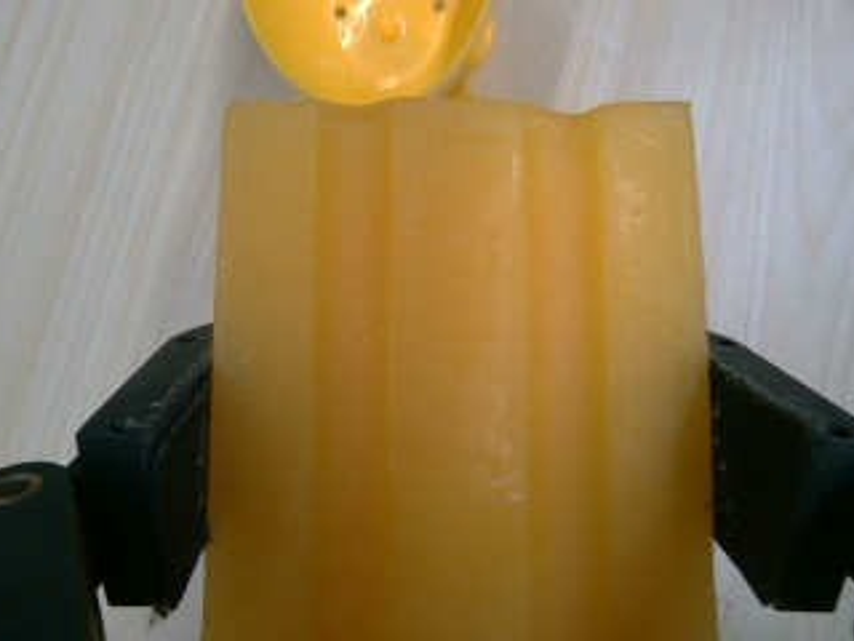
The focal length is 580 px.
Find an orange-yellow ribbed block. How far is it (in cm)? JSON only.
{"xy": [460, 439], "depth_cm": 7.3}
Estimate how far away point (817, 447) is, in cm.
6.4
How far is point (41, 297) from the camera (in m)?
0.215
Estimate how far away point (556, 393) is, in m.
0.076
